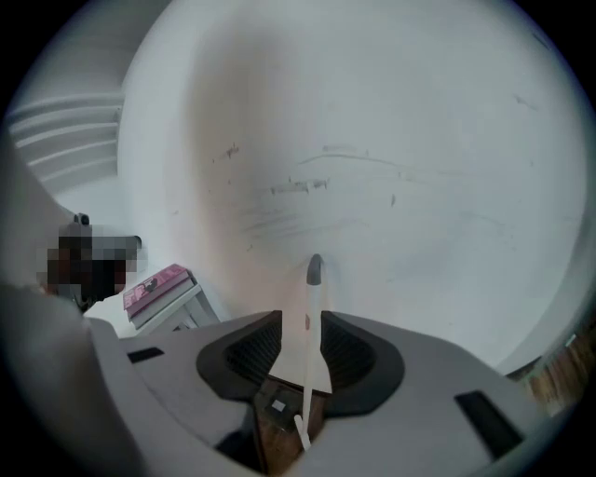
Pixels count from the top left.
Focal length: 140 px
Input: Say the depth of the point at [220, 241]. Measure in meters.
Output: 0.288
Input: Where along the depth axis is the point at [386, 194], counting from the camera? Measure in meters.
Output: 0.150
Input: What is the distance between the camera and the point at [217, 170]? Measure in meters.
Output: 0.220
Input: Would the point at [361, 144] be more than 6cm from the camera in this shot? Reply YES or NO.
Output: YES
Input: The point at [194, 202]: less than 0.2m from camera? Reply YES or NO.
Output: NO
